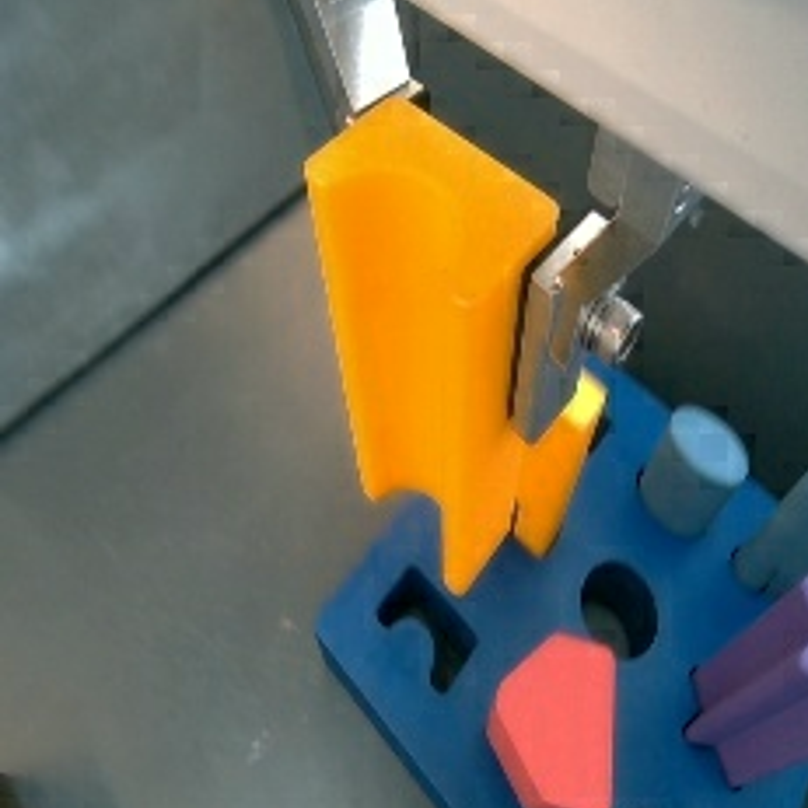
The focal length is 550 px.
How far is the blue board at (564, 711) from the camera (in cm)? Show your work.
True size: about 18.9 cm
Edge pixels: (442, 806), (733, 582)
Size in pixels = sqrt((733 - 442)^2 + (806 - 582)^2) = 367 px
Depth = focal length * true size / size in pixels = 550 * 18.9 / 367 = 28.3 cm
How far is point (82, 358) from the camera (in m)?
0.416
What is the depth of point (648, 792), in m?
0.266
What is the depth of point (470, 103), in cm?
42.1
